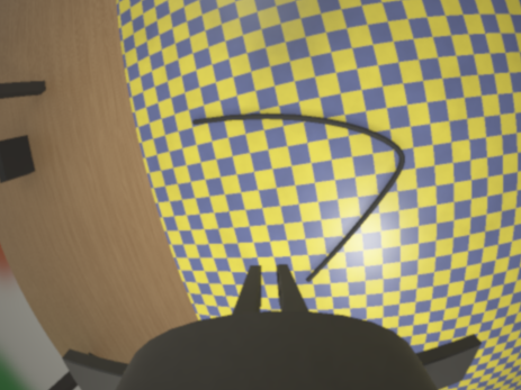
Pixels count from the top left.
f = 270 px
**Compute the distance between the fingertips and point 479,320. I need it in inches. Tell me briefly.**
Something like 13.3 in.

